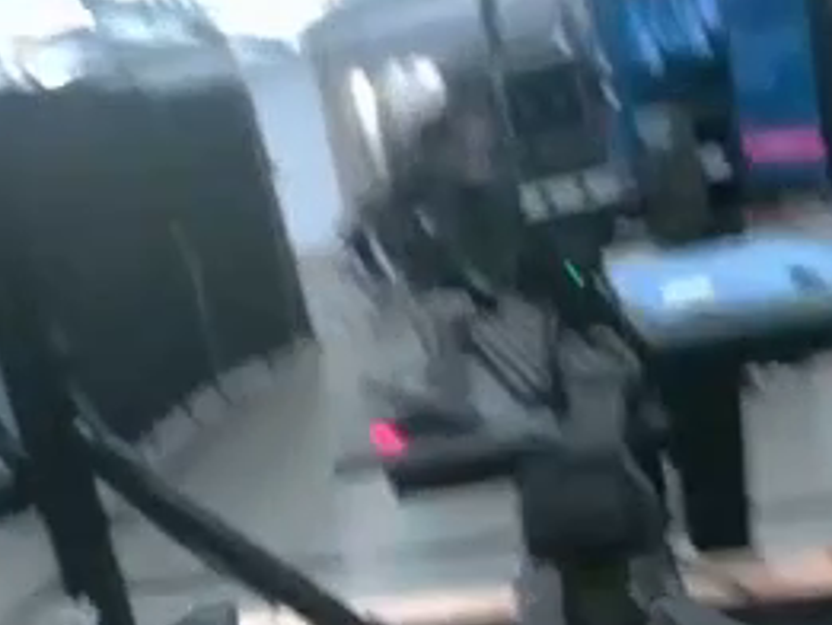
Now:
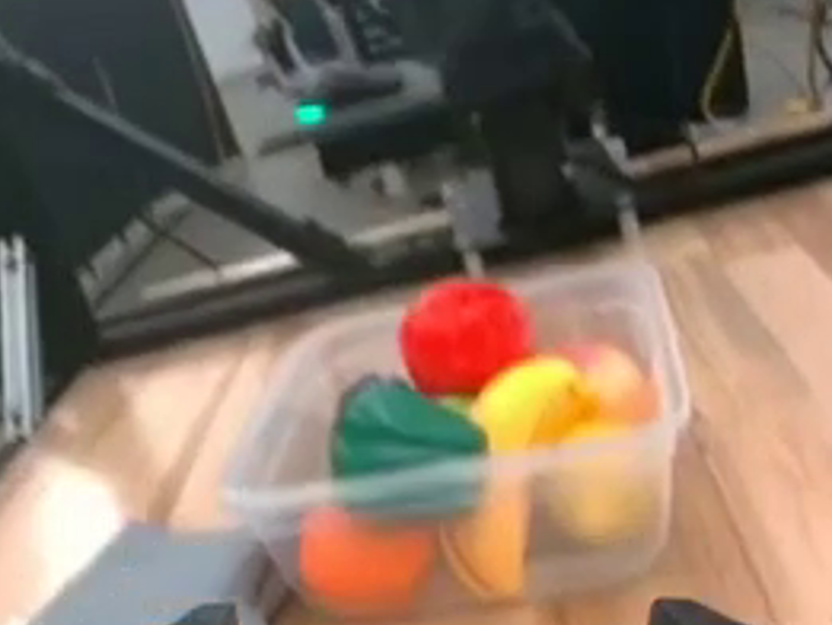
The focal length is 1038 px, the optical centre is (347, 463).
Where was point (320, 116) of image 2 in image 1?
[392, 440]
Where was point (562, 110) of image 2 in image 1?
[633, 551]
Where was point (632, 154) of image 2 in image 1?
[700, 556]
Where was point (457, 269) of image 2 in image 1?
out of view
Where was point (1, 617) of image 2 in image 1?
out of view
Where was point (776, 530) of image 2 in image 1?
out of view
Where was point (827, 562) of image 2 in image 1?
out of view
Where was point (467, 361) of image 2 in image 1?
out of view
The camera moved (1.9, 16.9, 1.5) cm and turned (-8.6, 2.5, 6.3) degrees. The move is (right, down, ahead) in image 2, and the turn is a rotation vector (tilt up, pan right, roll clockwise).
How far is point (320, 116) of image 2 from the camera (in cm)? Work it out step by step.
In image 1: (392, 440)
Lens distortion: small
Without the rotation = (392, 440) rotated by (8.6, -2.5, -6.3) degrees = (336, 280)
Parallax in y = 280 - 116 = 164 px
Pixels from centre = 280 - 463 = -183 px
Depth = (focal length × move down - pixels from centre × move ahead) / parallax = (1038 × 16.9 - (-183) × 1.5) / 164 = (17542.2 - (-274.5)) / 164 = 17816.7 / 164 = 108.6 cm
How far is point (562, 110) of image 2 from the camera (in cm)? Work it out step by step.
In image 1: (633, 551)
Lens distortion: small
Without the rotation = (633, 551) rotated by (8.6, -2.5, -6.3) degrees = (584, 366)
Parallax in y = 366 - 110 = 256 px
Pixels from centre = 366 - 463 = -97 px
Depth = (focal length × move down - pixels from centre × move ahead) / parallax = (1038 × 16.9 - (-97) × 1.5) / 256 = (17542.2 - (-145.5)) / 256 = 17687.7 / 256 = 69.1 cm
